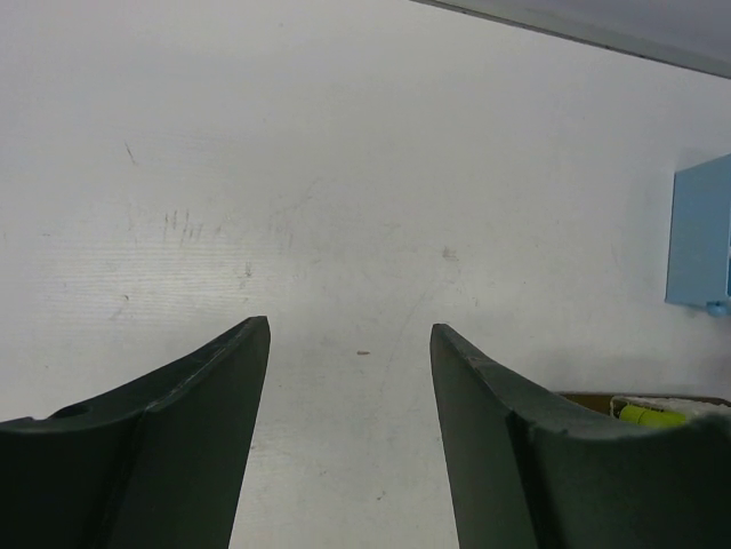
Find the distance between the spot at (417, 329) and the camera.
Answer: approx. 429 mm
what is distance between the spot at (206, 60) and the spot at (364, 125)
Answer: approx. 150 mm
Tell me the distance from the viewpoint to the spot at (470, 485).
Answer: approx. 94 mm
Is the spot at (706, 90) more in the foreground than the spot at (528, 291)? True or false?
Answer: false
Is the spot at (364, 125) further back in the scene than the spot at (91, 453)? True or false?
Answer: true
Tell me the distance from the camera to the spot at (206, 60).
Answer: approx. 384 mm
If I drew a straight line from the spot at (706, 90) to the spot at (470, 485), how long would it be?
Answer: approx. 716 mm
